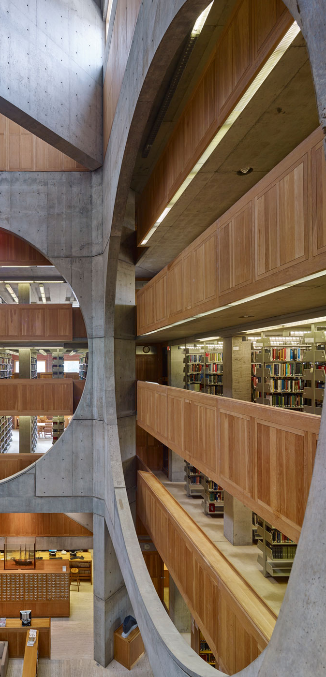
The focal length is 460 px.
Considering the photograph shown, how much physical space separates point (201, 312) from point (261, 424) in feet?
6.68

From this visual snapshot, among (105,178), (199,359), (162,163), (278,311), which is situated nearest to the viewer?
(278,311)

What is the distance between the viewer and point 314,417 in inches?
122

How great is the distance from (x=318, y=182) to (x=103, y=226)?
790cm

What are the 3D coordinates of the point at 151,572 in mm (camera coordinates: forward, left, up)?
(12163, 305, -6215)

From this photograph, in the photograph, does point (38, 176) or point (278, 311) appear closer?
point (278, 311)

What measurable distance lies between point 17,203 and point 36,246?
3.51 ft

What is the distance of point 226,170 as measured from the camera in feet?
20.4

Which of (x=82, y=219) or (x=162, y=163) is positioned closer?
(x=162, y=163)

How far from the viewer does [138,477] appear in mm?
11067

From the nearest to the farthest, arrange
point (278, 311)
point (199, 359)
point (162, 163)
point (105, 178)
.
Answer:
point (278, 311) < point (162, 163) < point (105, 178) < point (199, 359)

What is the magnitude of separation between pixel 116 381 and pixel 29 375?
4.19 metres

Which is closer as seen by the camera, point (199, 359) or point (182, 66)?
point (182, 66)

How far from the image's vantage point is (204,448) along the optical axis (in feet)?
18.5

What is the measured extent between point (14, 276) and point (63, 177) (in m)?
4.07

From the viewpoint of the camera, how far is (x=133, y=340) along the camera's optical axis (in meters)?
11.2

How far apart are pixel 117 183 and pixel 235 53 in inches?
151

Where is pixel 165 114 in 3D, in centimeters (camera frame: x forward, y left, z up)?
(728, -3, 361)

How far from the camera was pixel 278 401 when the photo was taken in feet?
24.9

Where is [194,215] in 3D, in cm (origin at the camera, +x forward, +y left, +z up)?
(827, -57, 223)

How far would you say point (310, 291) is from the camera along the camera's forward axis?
4144mm

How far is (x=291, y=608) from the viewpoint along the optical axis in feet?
6.23

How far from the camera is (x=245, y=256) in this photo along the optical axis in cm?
420
